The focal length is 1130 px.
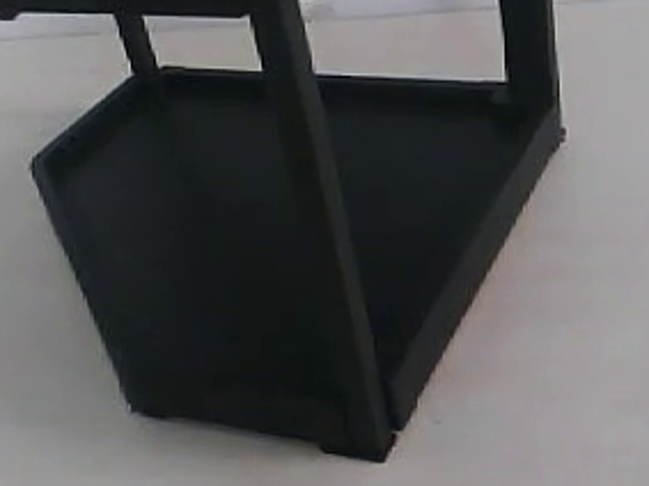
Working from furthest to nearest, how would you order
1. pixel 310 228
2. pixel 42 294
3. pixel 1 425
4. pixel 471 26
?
pixel 471 26
pixel 42 294
pixel 1 425
pixel 310 228

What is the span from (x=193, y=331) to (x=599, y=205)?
0.18m

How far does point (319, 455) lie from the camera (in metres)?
0.39

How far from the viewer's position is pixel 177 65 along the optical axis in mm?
706

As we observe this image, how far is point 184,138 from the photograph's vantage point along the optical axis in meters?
0.57

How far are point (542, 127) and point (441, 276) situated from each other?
0.395 feet

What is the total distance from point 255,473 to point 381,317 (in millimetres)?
71

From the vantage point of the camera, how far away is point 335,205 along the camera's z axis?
32.7cm

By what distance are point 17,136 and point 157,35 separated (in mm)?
131

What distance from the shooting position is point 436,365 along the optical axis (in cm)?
40.9

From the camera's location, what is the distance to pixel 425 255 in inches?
17.33

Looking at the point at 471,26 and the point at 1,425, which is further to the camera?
the point at 471,26

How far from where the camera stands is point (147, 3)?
30.9 centimetres

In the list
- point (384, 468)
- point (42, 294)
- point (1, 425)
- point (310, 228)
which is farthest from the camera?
point (42, 294)

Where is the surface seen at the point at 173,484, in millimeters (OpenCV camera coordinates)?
(-52, 83, 391)

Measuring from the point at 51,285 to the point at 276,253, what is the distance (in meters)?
0.12

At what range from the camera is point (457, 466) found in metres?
0.37

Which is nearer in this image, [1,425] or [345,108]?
[1,425]

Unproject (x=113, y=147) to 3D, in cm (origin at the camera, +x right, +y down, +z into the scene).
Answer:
(-10.4, -4.7, 58.0)

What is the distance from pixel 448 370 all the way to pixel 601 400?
0.194 ft

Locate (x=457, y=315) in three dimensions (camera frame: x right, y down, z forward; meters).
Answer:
(0.050, 0.027, 0.420)

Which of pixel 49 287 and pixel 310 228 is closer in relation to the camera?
pixel 310 228

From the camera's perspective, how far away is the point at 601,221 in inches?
18.59
